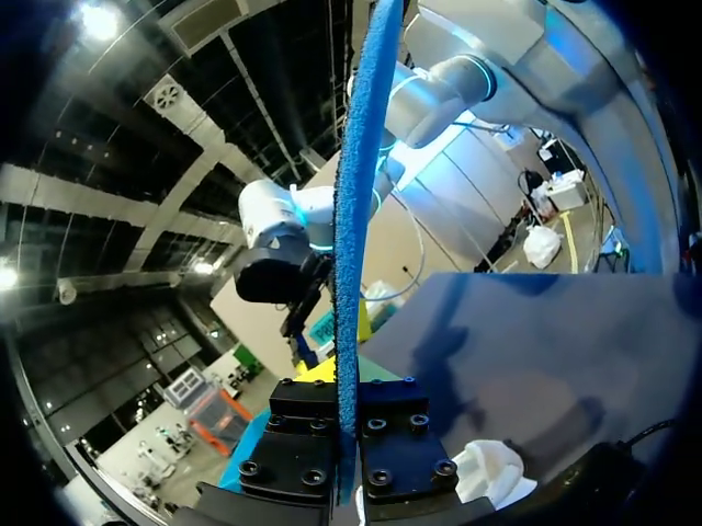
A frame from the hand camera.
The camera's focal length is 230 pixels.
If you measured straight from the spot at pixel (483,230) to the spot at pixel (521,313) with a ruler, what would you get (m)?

2.14 meters

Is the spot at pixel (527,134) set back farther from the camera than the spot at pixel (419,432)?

yes

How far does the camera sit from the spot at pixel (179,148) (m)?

4.01 meters

